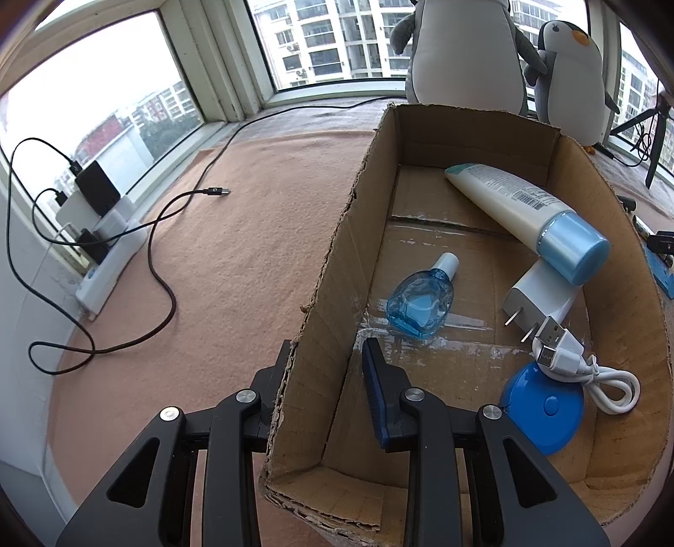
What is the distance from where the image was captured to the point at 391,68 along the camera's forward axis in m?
0.351

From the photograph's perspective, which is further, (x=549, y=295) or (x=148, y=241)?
(x=148, y=241)

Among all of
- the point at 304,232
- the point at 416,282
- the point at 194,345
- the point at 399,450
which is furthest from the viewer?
the point at 304,232

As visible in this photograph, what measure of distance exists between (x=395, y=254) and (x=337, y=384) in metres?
0.091

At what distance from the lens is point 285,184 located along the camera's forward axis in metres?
0.243

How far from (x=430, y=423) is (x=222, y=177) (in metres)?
0.329

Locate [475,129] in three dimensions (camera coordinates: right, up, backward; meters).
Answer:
(0.122, 0.128, -0.169)

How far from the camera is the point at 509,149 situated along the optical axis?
0.167 metres

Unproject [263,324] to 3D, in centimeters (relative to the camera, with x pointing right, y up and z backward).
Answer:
(-4.4, -2.8, -15.7)

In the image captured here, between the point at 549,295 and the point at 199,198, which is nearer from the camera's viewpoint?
the point at 549,295

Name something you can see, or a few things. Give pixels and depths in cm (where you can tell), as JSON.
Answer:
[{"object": "blue cap", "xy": [574, 247]}, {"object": "cardboard box", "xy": [337, 236], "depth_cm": 9.9}, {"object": "white USB cable", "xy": [590, 370]}, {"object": "white plug adapter", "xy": [537, 299], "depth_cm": 10.1}, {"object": "blue glass bottle", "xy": [421, 301]}, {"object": "round blue disc", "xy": [544, 415]}]

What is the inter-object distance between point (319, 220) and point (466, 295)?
12.3 cm

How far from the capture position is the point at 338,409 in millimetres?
114

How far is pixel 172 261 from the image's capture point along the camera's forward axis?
21.4 cm

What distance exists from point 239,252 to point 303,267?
0.203 ft

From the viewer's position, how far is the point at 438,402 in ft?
0.238

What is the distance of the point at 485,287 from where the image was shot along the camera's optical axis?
13.7 centimetres

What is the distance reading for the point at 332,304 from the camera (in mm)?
99
